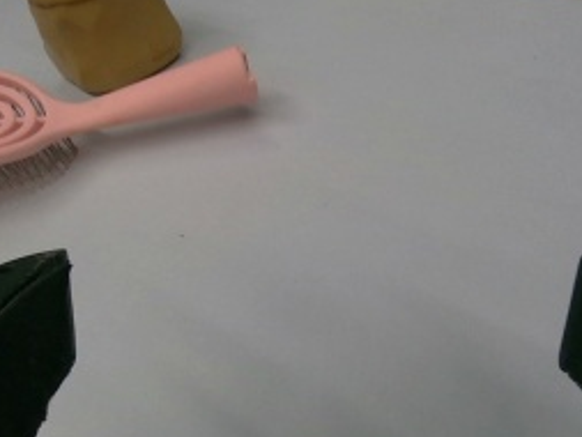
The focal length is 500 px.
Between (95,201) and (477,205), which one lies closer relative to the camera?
(477,205)

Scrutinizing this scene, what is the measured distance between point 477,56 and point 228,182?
0.17 metres

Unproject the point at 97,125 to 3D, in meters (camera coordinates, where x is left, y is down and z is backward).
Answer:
(0.099, -0.047, -0.250)

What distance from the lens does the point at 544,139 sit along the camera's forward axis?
0.788 feet

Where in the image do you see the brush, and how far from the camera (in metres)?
(12, 125), 0.243 metres

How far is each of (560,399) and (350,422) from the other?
6.4 centimetres

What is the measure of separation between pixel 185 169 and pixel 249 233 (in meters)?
0.06

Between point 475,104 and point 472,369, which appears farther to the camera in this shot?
point 475,104

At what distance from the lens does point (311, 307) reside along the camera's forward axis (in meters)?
0.19

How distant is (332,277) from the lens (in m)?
0.20

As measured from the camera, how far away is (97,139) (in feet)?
0.91

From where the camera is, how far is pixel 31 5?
0.27 metres

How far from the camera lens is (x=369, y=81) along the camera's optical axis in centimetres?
29.0

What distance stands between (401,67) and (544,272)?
15.6cm

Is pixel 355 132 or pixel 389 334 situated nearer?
pixel 389 334

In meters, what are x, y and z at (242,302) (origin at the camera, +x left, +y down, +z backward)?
(0.019, 0.033, -0.191)

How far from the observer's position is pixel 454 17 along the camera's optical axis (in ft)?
1.09

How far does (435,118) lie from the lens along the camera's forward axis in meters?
0.26
